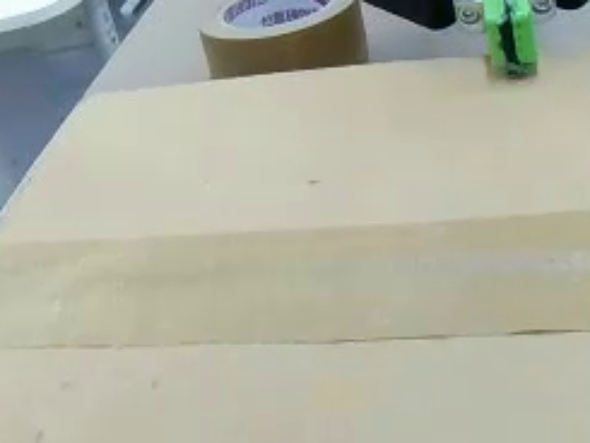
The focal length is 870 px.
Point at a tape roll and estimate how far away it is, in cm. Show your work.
Pixel: (287, 27)
Edge pixels: (201, 37), (361, 19)
Apparent span = √((361 − 201)² + (37 − 19)²) = 161 px
True span ≈ 10.4 cm
Distance from the camera = focal length × true span / apparent span = 870 × 10.4 / 161 = 56.2 cm
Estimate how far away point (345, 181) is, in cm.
25.2
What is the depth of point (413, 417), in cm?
18.0
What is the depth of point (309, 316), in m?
0.21
